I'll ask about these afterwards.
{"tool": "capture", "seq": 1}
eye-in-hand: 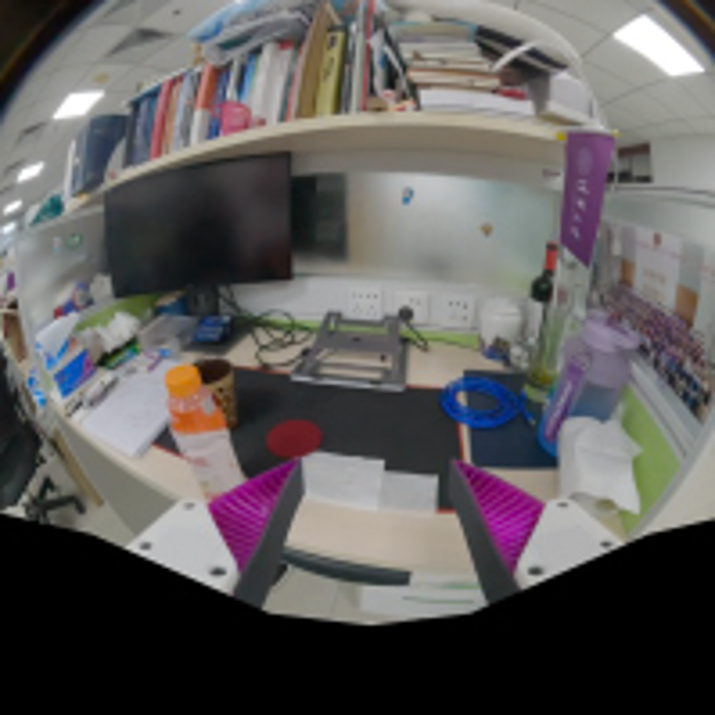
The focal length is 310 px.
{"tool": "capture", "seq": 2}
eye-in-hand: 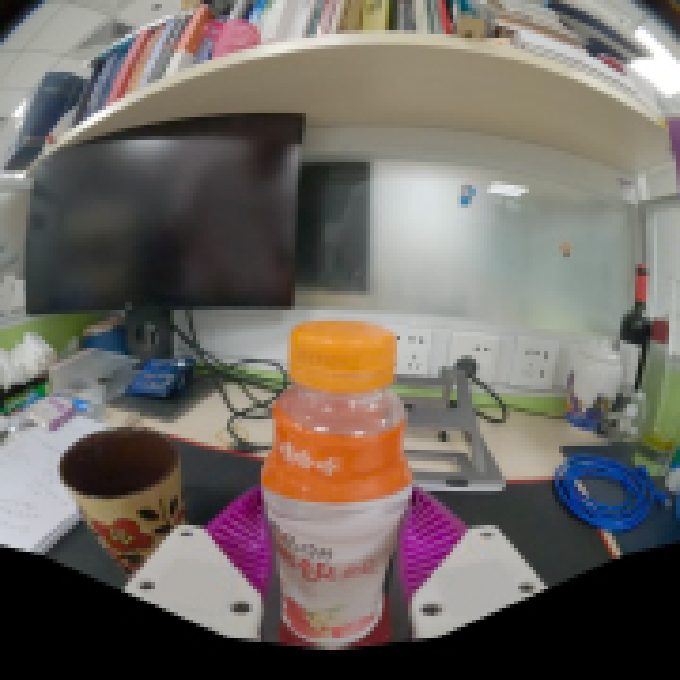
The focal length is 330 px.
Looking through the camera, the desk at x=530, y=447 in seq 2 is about 390 mm away.
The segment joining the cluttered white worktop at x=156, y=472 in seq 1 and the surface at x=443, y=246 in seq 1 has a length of 759 mm.
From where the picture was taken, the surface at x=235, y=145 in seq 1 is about 466 mm away.
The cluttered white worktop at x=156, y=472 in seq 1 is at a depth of 389 mm.
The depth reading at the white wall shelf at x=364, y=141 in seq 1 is 538 mm.
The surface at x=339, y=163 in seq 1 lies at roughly 653 mm from the camera.
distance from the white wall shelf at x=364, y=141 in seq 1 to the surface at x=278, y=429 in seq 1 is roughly 581 mm
